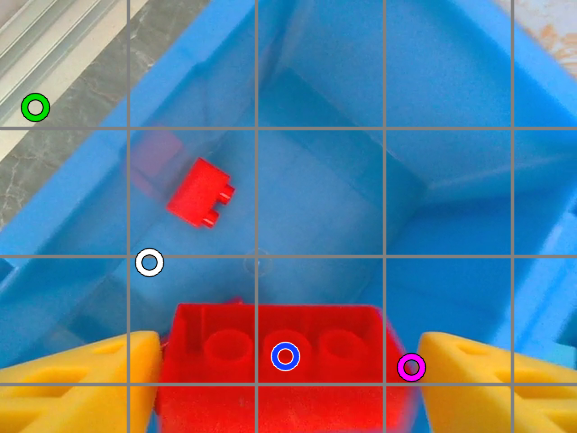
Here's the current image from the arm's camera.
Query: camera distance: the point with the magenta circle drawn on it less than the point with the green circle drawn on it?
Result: Yes.
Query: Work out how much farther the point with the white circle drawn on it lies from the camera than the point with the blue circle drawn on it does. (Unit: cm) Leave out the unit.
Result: 10.9
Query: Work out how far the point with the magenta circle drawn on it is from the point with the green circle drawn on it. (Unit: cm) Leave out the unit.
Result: 24.3
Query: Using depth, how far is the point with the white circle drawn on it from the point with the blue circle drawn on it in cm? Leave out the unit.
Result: 13.4
